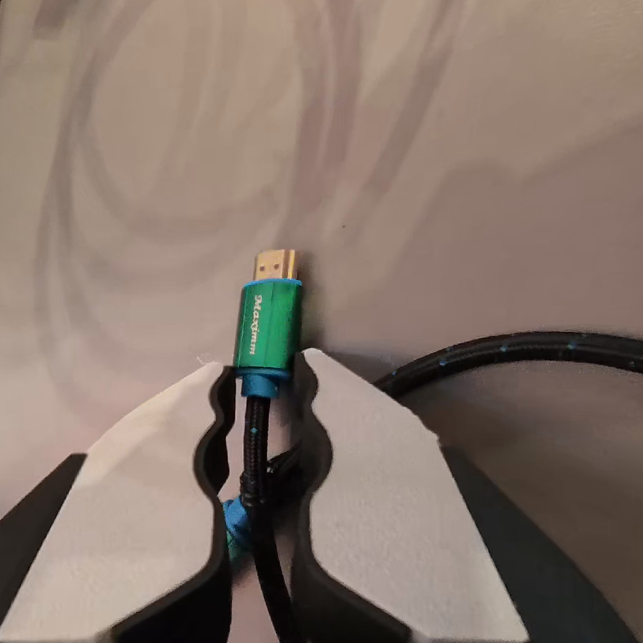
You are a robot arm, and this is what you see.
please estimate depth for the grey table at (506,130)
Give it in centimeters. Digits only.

13.9

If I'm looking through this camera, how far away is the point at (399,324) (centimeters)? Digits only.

13.9

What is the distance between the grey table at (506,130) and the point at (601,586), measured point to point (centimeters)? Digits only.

11.1

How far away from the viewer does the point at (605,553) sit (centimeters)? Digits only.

11.6

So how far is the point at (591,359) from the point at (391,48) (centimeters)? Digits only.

9.7

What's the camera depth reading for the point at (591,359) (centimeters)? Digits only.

12.1

